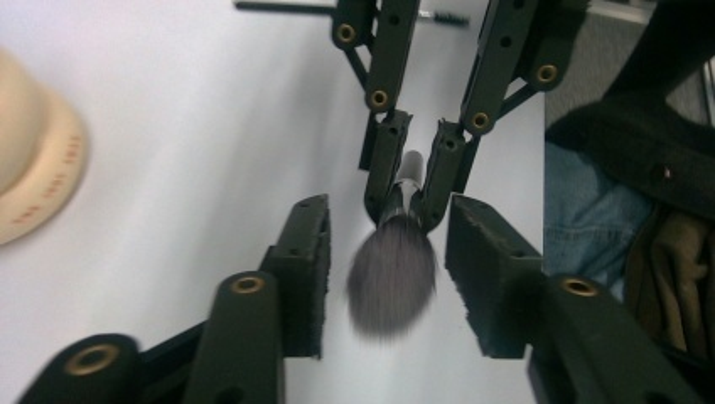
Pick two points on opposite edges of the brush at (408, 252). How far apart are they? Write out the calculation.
Physical span ≈ 2.4 cm
Edge pixels: (371, 234), (435, 265)
Apparent span = sqrt((435 - 371)^2 + (265 - 234)^2) = 71 px
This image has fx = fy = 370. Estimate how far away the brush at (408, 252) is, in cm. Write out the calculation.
Distance = focal length * physical span / apparent span = 370 * 2.4 / 71 = 12.5 cm
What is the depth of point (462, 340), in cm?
19.4
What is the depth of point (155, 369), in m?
0.062
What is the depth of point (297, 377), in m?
0.184
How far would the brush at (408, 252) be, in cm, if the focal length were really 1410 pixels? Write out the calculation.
Distance = focal length * physical span / apparent span = 1410 * 2.4 / 71 = 47.7 cm
